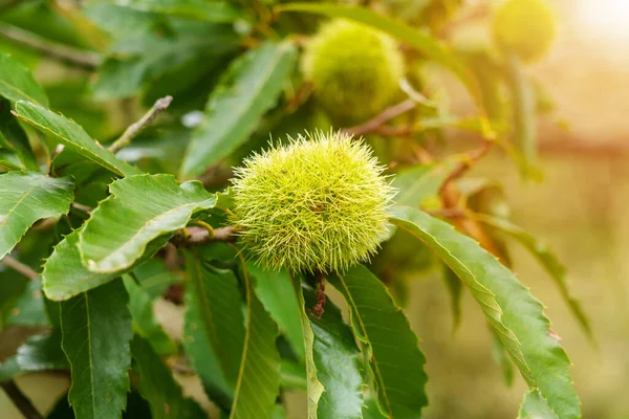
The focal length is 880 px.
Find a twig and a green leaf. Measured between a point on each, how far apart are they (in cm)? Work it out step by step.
Twig: pixel (382, 118), depth: about 51.7 cm
Green leaf: pixel (396, 32), depth: about 47.8 cm
Difference across the image: about 4.3 cm
Depth difference = 51.7 - 47.8 = 3.9 cm
Total distance = sqrt(difference across the image^2 + depth difference^2) = sqrt(4.3^2 + 3.9^2) = 5.8 cm
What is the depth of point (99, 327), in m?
0.364
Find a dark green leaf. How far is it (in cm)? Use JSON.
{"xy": [213, 326], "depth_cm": 43.0}
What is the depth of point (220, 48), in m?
0.597
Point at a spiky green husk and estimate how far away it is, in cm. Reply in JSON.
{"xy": [310, 203], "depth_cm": 33.6}
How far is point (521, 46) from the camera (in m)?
0.589
